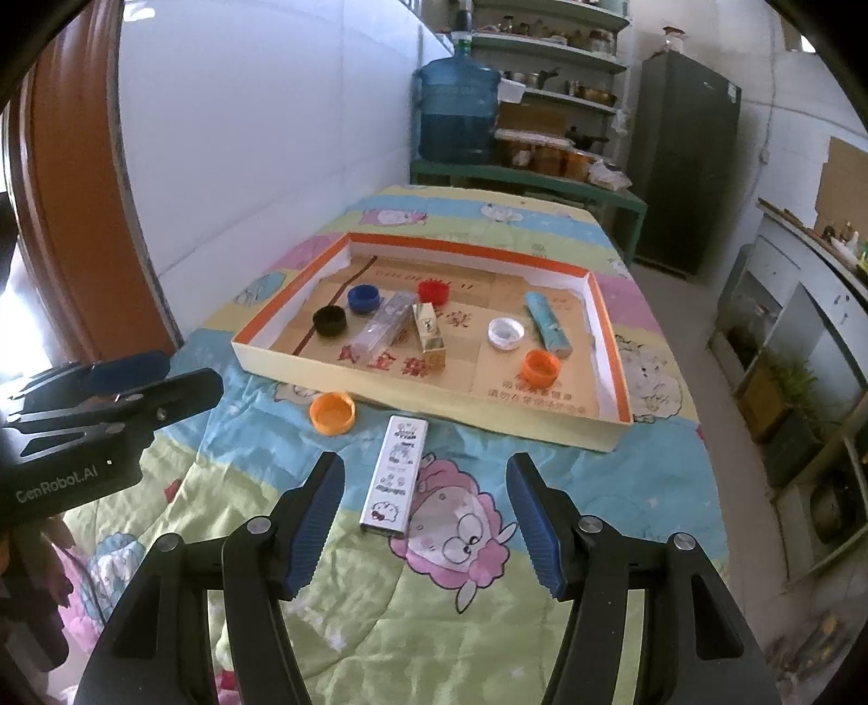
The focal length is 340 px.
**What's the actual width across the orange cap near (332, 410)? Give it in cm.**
Roughly 3.2cm.

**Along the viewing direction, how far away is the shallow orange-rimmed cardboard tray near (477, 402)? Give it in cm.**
Roughly 20.2cm.

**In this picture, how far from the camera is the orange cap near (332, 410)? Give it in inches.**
Roughly 8.8in.

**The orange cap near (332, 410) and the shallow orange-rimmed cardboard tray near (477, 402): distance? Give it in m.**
Roughly 0.098m.

